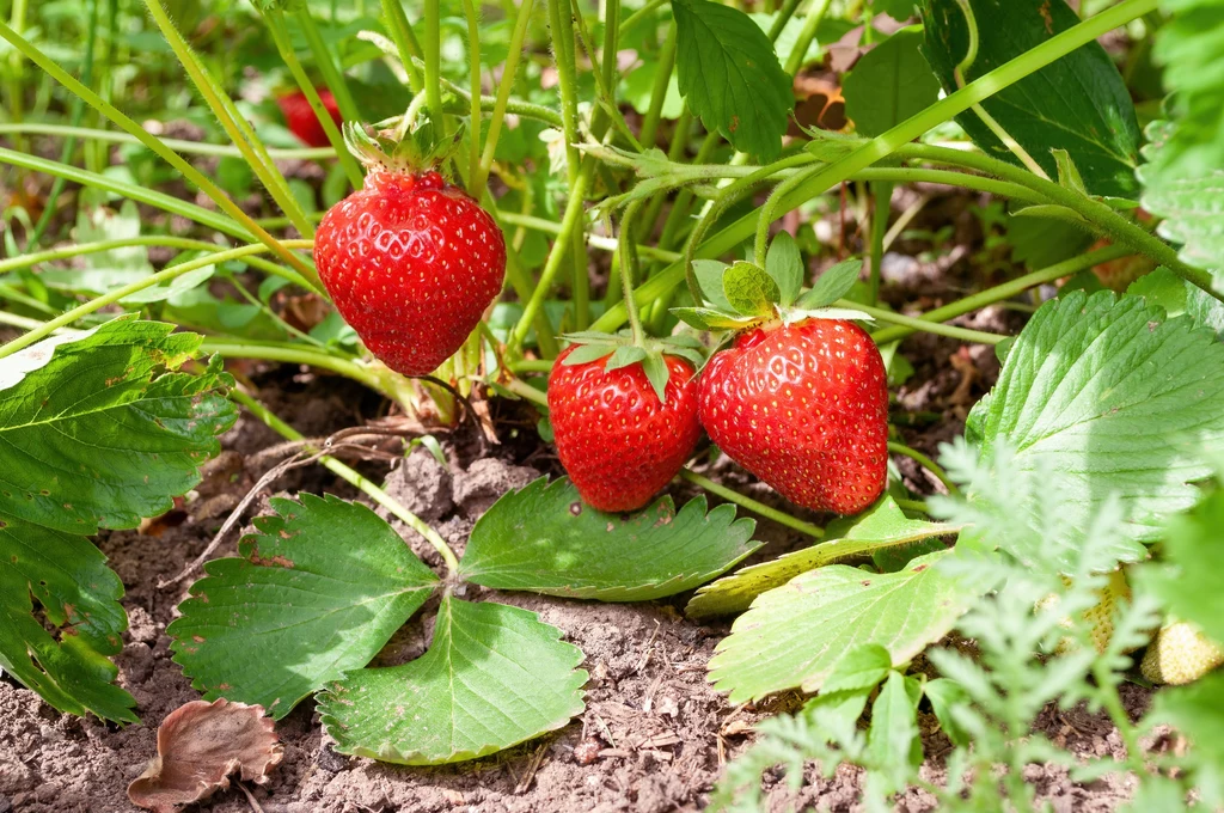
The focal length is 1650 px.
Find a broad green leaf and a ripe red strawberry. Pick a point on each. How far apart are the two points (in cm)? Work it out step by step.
Broad green leaf: pixel (601, 546), depth ≈ 33.6 cm
Ripe red strawberry: pixel (410, 266), depth ≈ 31.6 cm
Offset in the image plane ≈ 6.6 cm
Depth offset = 33.6 - 31.6 = 2.0 cm
Distance = √(offset in the image plane² + depth offset²) = √(6.6² + 2.0²) = 6.9 cm
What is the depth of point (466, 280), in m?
0.320
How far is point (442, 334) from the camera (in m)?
0.326
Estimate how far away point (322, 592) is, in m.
0.329
